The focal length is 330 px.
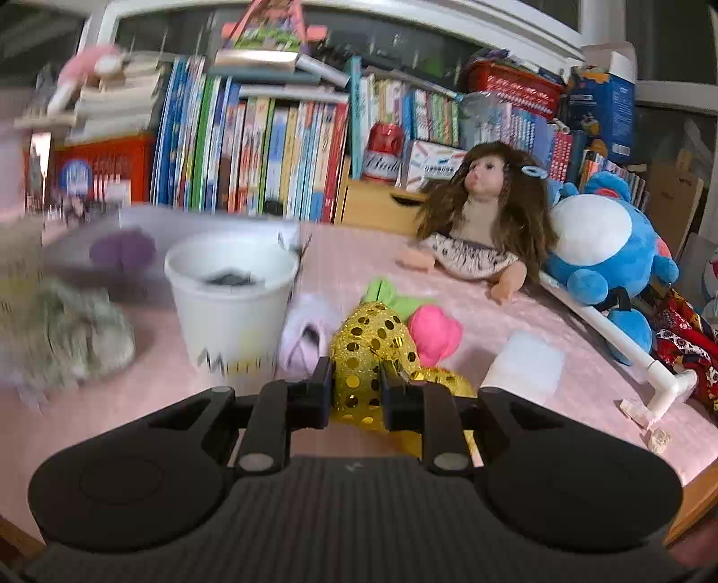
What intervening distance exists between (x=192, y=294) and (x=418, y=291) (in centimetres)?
29.2

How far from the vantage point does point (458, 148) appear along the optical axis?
1.871ft

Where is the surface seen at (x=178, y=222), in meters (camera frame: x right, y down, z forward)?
(-0.255, -0.091, 0.431)

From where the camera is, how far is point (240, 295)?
0.14 meters

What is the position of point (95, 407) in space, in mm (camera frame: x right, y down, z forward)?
(-161, 76, 151)

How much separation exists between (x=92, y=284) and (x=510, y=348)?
347 mm

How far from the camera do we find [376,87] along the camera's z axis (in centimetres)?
56.1

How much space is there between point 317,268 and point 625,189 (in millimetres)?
497

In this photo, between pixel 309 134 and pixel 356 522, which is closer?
pixel 356 522

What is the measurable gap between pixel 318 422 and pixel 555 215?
45.7 cm

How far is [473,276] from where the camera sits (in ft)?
1.41

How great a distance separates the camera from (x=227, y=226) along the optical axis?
44.5cm

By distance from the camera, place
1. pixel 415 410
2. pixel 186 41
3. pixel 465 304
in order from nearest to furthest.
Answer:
pixel 415 410, pixel 465 304, pixel 186 41

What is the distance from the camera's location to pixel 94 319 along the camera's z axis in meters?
0.16

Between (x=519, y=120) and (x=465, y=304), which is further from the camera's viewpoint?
(x=519, y=120)

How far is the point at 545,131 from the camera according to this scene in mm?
578

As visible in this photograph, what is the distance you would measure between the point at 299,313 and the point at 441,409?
0.15 m

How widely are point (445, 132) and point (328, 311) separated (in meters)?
0.53

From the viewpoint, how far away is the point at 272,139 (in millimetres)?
569

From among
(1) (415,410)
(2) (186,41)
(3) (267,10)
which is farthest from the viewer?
(2) (186,41)

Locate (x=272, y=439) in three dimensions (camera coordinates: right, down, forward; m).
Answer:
(-0.018, 0.033, 0.065)

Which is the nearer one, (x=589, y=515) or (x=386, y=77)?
(x=589, y=515)

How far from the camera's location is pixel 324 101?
1.762 feet
